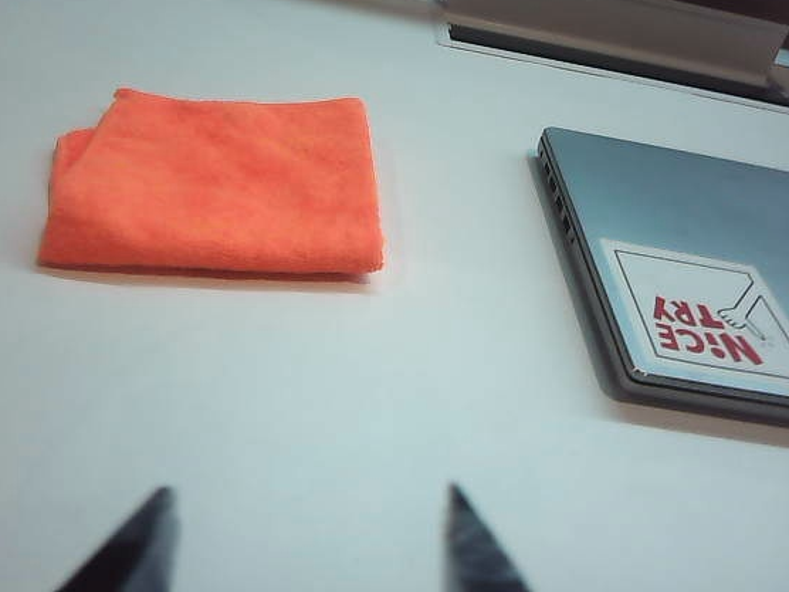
In the camera image, does the orange rag at 178,183 fail to be on the gripper's right?
Yes
If the picture were gradually cropped from its right side, which of the orange rag at 178,183 or the laptop at 688,244 would survive longer?
The orange rag
